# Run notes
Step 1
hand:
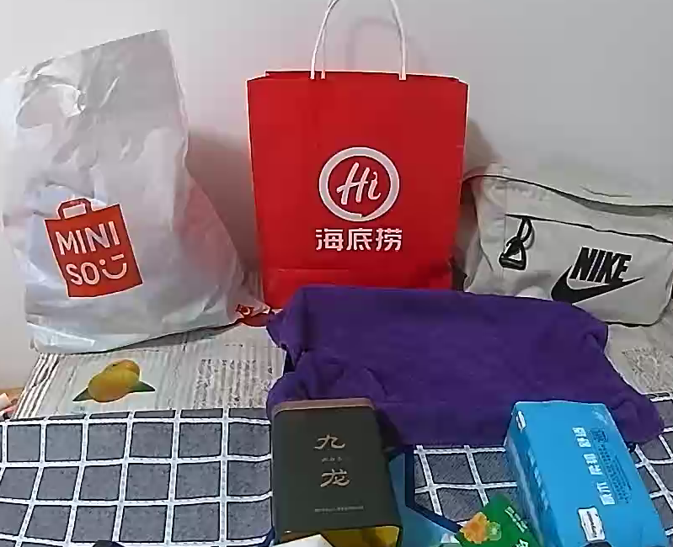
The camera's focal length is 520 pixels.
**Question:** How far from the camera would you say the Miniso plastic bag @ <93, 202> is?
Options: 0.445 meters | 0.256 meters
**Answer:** 0.445 meters

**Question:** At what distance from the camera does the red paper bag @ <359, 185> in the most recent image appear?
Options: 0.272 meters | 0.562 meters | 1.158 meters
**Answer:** 0.562 meters

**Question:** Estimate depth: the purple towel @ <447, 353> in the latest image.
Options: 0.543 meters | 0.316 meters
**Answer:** 0.543 meters

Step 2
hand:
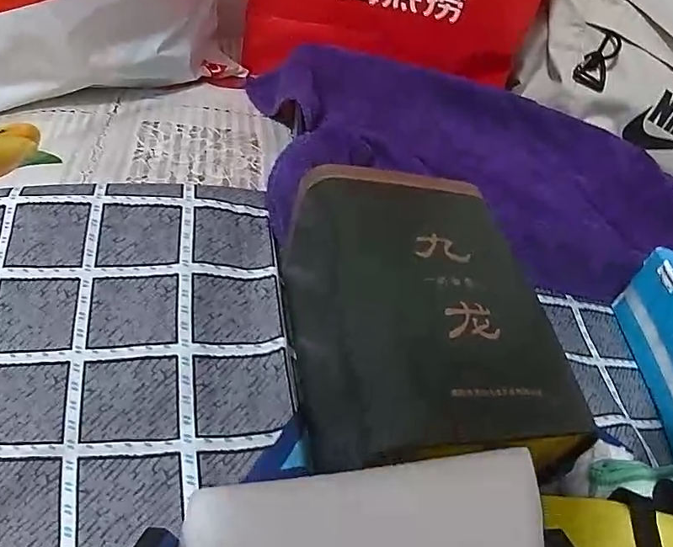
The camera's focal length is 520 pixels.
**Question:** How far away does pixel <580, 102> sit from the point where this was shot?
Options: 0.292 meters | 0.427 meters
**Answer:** 0.427 meters

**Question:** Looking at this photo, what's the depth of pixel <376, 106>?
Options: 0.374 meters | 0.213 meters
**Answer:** 0.374 meters

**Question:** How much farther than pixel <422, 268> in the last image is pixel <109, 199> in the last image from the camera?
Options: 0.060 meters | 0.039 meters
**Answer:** 0.060 meters

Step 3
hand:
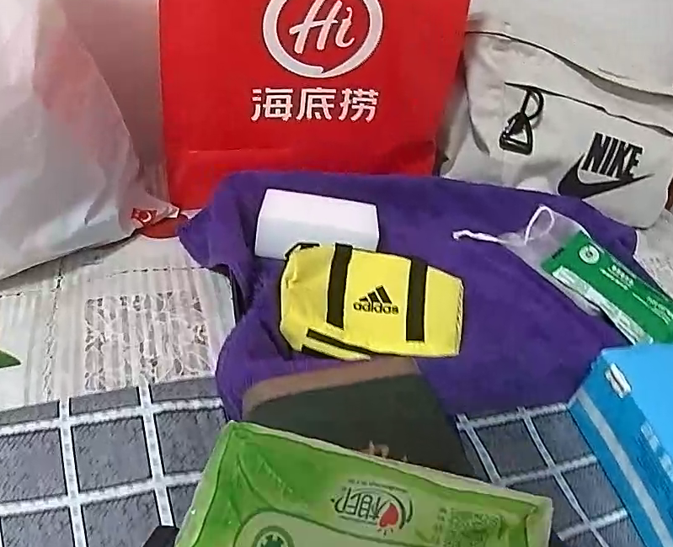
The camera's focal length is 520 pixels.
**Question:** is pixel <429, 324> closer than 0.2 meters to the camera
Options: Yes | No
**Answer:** No

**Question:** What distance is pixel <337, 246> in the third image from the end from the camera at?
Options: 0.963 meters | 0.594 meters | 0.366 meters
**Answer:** 0.594 meters

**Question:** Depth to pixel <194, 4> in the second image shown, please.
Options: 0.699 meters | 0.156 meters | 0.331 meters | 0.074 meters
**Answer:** 0.331 meters

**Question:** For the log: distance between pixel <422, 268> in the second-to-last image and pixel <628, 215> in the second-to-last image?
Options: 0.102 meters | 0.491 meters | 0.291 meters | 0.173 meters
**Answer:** 0.291 meters

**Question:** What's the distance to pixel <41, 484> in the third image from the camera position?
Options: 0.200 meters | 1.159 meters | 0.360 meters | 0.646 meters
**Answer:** 0.200 meters

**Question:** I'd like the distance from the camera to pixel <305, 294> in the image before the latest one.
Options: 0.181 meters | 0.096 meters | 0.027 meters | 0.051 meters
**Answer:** 0.181 meters

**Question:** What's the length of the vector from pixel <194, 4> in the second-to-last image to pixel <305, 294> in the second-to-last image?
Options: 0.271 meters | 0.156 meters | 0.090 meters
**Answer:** 0.271 meters

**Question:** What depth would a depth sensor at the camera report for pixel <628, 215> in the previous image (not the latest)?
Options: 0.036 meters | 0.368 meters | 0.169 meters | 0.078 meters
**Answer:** 0.368 meters

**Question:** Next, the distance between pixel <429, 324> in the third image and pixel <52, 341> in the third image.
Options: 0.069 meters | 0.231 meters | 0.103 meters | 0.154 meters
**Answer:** 0.231 meters

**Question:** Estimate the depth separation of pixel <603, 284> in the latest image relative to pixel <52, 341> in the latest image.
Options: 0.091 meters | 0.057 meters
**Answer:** 0.091 meters

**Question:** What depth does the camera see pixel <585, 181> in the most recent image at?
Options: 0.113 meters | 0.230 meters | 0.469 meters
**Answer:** 0.469 meters

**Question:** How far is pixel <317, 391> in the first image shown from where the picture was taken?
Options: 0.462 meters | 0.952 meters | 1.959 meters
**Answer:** 0.462 meters

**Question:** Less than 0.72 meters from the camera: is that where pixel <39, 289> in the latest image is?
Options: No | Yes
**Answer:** Yes

